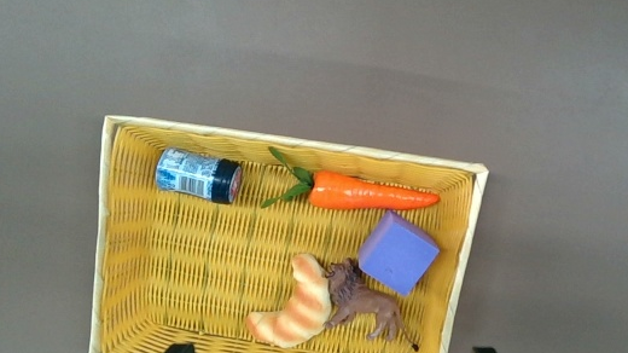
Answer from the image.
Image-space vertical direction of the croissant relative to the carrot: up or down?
Down
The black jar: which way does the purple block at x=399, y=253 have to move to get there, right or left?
Left
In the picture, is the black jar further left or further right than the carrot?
Left
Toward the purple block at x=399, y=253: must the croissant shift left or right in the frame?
Right
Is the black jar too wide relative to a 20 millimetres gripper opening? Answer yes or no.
Yes
